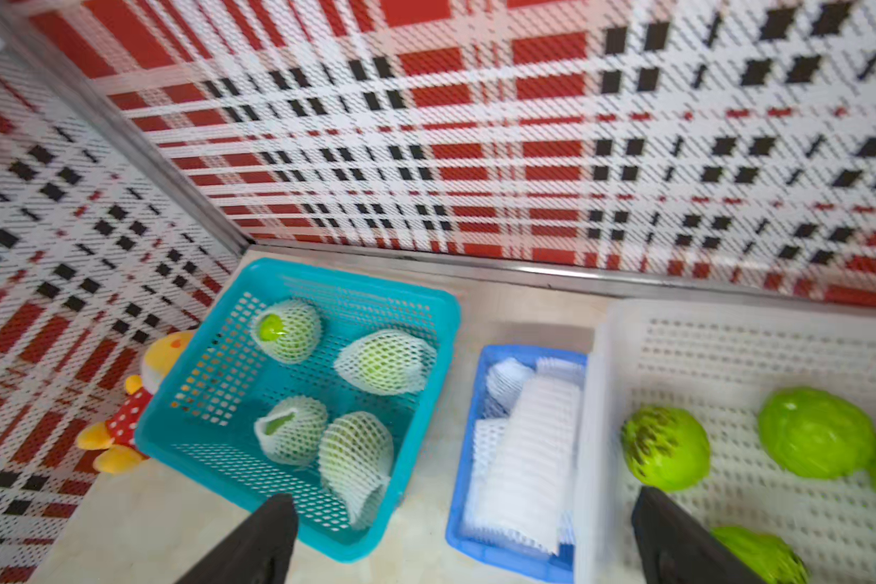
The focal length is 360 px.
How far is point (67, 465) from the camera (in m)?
0.548
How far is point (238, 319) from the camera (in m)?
0.511
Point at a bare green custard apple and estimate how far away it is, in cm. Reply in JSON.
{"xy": [763, 552], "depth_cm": 26.7}
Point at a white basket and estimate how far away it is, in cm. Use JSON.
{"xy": [699, 357], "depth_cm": 37.1}
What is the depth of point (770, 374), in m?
0.357
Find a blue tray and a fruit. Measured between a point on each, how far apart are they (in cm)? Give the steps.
Blue tray: at (225, 383), depth ~ 50.4 cm
Fruit: at (816, 434), depth ~ 29.3 cm
Difference in the image plane ~ 62.4 cm
Depth difference = 50.4 - 29.3 = 21.1 cm
Total distance = sqrt(difference in the image plane**2 + depth difference**2) = sqrt(62.4**2 + 21.1**2) = 65.9 cm
